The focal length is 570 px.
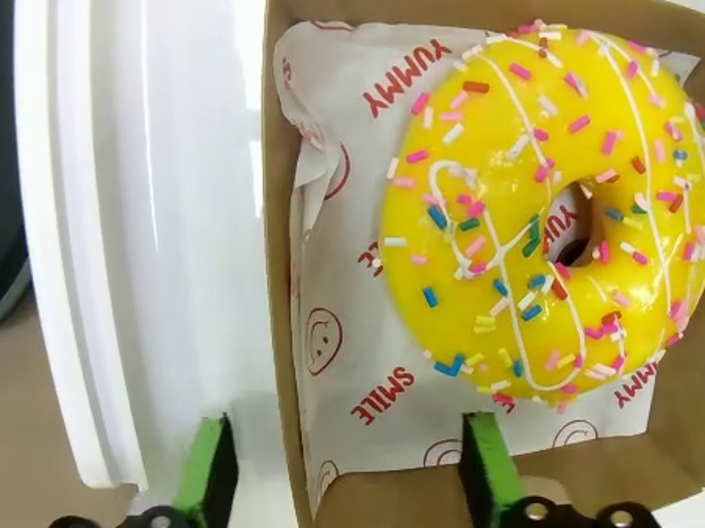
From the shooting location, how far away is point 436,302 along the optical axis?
118 mm

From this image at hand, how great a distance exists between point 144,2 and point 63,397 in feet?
0.33

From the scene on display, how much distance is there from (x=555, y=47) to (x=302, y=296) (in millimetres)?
87

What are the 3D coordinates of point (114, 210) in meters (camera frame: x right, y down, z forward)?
(-0.059, -0.013, 0.130)

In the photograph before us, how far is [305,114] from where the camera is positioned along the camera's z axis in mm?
128

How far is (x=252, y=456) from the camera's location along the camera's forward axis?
161 millimetres

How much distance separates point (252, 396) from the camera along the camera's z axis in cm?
15.6

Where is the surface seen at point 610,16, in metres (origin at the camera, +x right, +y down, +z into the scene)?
(0.062, -0.061, 0.118)

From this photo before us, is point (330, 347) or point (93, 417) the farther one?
point (330, 347)

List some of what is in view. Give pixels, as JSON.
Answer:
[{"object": "donut", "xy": [555, 221]}]

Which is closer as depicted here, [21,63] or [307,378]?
[21,63]

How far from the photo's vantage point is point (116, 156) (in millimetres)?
130

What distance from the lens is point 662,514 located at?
0.19 m

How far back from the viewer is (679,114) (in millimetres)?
111

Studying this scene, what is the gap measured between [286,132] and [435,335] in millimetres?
56

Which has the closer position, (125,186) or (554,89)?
(554,89)

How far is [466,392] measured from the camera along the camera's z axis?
0.16 m

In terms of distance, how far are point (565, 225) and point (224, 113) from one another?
0.10 m
